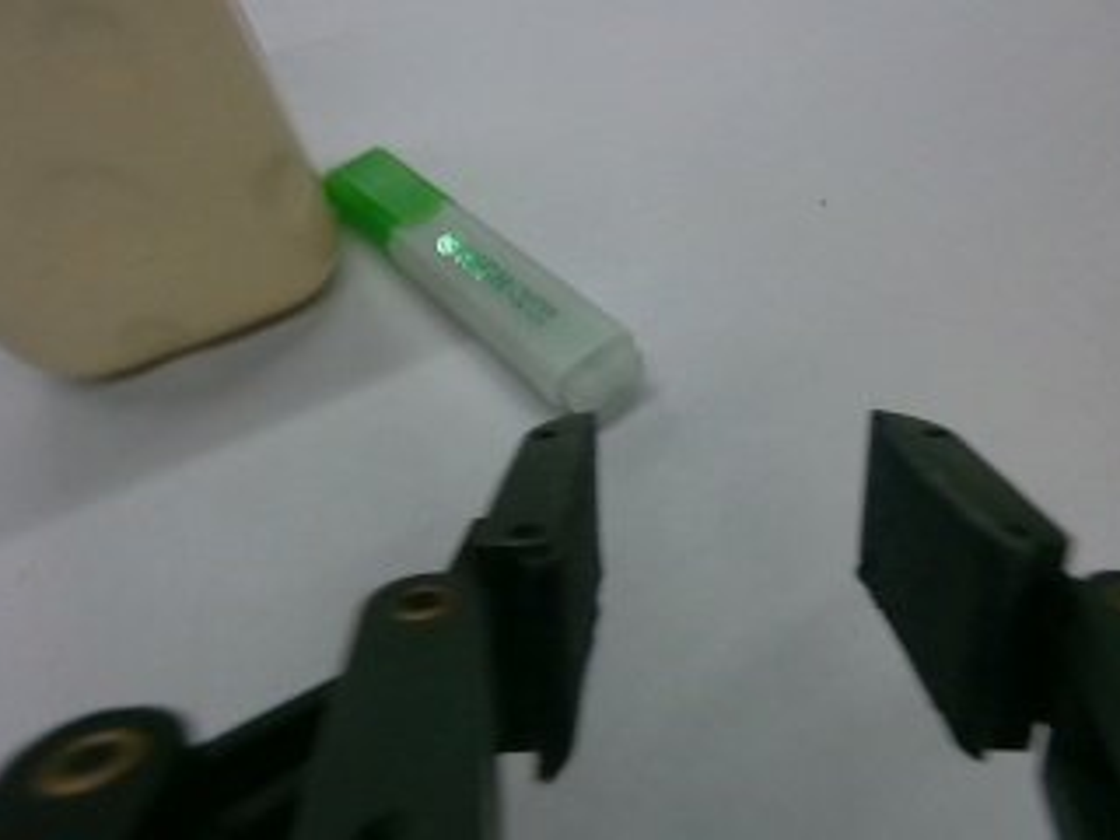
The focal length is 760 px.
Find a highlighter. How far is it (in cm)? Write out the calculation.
Position in the image: (488, 292)
Edges: (455, 317), (516, 249)
Size in pixels = √((516 − 455)² + (317 − 249)²) = 91 px
Real size ≈ 2.4 cm
Depth = focal length × real size / size in pixels = 760 × 2.4 / 91 = 20.0 cm
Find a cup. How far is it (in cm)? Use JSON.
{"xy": [106, 173], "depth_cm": 15.5}
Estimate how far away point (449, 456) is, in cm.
18.0
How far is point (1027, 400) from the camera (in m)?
0.186
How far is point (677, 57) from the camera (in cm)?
27.8
